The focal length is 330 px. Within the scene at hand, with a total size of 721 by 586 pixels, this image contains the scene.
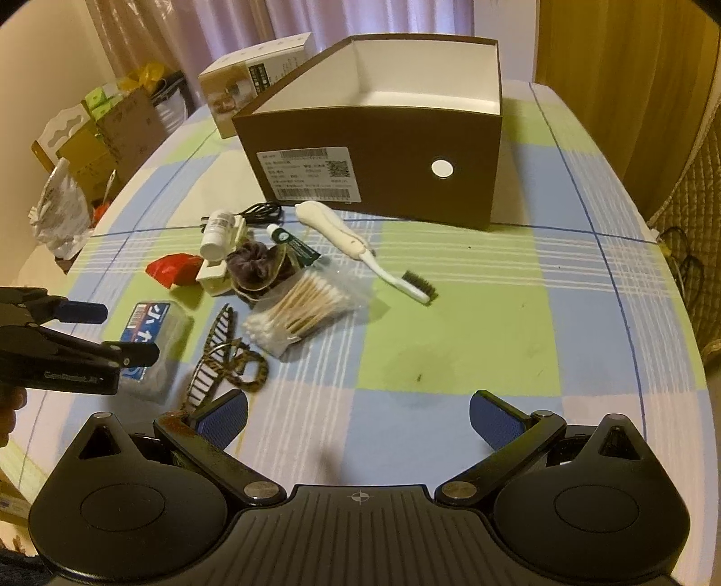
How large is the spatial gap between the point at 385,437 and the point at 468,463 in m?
0.057

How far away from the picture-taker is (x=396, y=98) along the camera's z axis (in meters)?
0.493

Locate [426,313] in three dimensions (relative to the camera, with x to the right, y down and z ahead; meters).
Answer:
(0.052, 0.001, 0.259)

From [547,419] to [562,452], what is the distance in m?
0.011

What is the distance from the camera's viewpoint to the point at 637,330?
21.5cm

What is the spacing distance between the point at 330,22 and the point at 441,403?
5.103 ft

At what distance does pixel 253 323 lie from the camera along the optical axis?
0.247m

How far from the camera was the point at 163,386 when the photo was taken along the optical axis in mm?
253

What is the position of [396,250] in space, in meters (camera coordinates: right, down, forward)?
(0.033, -0.054, 0.300)

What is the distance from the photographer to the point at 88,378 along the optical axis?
142 mm

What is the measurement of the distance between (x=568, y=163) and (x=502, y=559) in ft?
1.504

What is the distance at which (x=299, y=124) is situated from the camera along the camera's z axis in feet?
0.855

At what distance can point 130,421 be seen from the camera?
0.782 feet

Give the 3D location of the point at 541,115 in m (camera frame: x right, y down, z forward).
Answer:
(0.298, -0.320, 0.425)

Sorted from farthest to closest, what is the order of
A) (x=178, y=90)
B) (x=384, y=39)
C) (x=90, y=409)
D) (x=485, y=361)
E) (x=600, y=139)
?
(x=178, y=90) → (x=600, y=139) → (x=384, y=39) → (x=90, y=409) → (x=485, y=361)

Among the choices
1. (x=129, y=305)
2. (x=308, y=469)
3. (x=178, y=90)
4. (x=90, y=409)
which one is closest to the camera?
(x=308, y=469)

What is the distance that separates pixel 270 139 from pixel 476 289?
23.2 centimetres

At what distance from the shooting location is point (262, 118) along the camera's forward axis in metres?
0.263

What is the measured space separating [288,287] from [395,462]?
0.156m

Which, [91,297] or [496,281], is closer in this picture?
[496,281]

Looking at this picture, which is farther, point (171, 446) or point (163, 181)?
point (163, 181)

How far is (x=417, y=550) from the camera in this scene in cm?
4.2

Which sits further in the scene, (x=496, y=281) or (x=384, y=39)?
(x=384, y=39)
